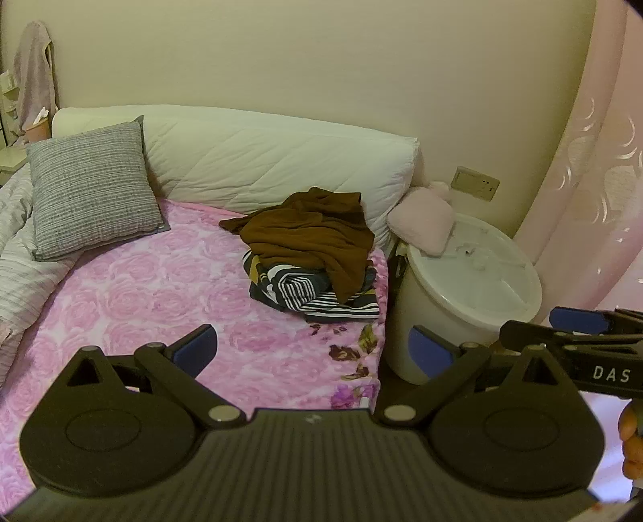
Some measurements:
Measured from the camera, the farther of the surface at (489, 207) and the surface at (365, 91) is the surface at (489, 207).
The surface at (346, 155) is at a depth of 79.9 cm.
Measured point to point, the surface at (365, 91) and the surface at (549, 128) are 61.8 cm apart.
